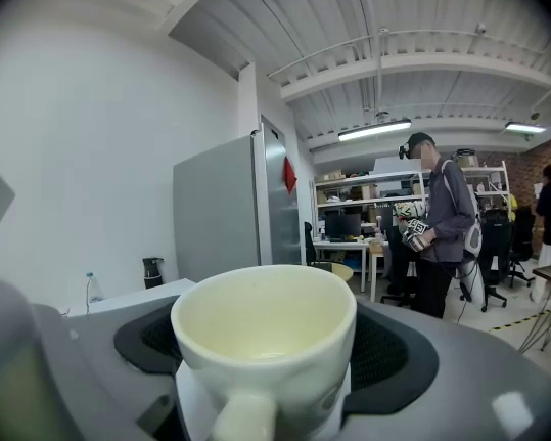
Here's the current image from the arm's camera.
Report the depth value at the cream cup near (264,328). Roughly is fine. 9 cm
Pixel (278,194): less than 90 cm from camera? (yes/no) yes
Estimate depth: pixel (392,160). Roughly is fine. 288 cm
